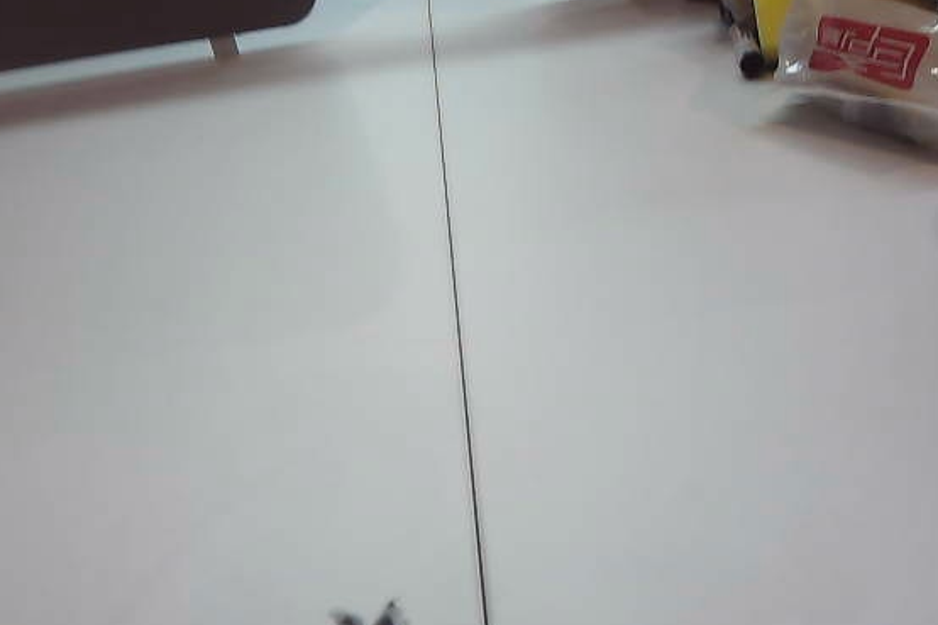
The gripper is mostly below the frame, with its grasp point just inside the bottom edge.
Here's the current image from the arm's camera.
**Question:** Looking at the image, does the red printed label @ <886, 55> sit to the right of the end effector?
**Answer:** yes

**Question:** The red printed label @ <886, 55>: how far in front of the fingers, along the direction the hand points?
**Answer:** Around 36.0 centimetres to go.

